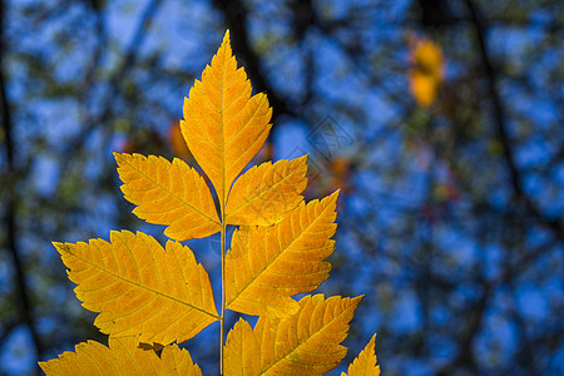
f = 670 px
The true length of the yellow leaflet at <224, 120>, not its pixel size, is 53 mm.
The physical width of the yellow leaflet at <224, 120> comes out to 26 mm.
